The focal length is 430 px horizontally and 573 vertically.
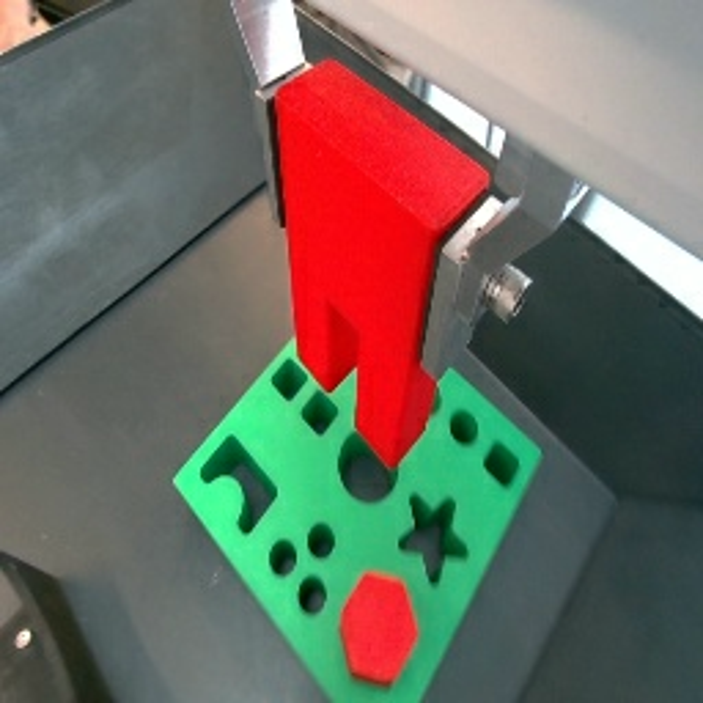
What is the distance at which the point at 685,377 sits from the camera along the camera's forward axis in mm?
339

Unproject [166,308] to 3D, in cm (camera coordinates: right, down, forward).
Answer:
(-20.5, -3.7, 49.3)

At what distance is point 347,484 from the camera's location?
414 mm

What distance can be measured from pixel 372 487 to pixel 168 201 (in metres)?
0.350

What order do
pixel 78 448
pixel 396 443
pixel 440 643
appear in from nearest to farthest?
1. pixel 396 443
2. pixel 440 643
3. pixel 78 448

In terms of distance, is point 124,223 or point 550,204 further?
point 124,223

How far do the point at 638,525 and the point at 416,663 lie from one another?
0.233 m

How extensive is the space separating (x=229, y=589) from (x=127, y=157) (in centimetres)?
37.7

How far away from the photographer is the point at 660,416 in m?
0.362

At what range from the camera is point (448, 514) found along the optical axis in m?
0.373

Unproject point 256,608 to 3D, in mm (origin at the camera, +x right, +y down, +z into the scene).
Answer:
(-75, 167, 369)

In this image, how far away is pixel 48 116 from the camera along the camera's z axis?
45.4 centimetres

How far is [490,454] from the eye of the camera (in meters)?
0.397

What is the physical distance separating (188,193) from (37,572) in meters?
0.340

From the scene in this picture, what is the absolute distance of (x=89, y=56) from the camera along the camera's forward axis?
1.550ft

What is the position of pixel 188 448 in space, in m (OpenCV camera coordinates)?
(-0.155, 0.073, 0.426)

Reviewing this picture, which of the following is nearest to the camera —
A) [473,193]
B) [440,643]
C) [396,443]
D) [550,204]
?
[550,204]

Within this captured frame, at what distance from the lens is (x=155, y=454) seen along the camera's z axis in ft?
1.387

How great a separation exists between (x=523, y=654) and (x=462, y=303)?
340 mm

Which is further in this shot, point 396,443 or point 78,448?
point 78,448

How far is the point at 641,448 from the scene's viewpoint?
38.4 centimetres

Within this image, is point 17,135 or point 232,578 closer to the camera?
point 232,578

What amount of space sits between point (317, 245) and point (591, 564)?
376mm
